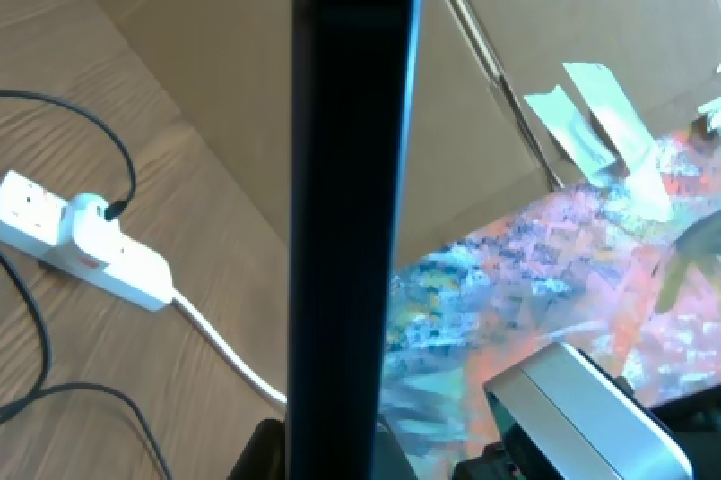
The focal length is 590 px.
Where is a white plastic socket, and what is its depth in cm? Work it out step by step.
Pixel: (51, 226)
Edge pixels: (68, 271), (102, 199)
Apparent span = √((102 - 68)² + (271 - 199)²) = 80 px
Real span ≈ 7.0 cm
Depth = focal length × real span / apparent span = 590 × 7.0 / 80 = 51.6 cm
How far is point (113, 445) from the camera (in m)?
0.487
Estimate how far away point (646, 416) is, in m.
0.129
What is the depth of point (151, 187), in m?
0.737
